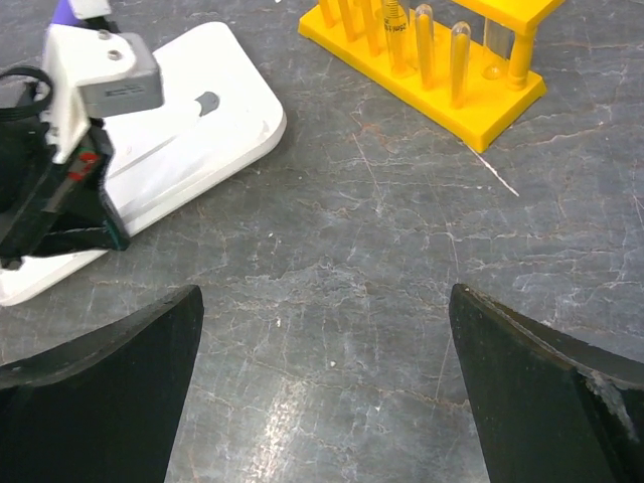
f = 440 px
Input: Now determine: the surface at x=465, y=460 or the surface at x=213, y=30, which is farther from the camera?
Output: The surface at x=213, y=30
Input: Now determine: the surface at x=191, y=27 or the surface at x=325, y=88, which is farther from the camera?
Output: The surface at x=191, y=27
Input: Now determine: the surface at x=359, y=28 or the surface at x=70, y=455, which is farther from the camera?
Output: The surface at x=359, y=28
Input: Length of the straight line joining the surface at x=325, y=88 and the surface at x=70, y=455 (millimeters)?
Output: 379mm
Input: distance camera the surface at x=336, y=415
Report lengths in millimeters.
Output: 283mm
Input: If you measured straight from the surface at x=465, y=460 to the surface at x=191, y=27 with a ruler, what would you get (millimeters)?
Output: 504mm
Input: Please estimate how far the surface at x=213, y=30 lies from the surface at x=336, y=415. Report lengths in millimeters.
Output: 393mm
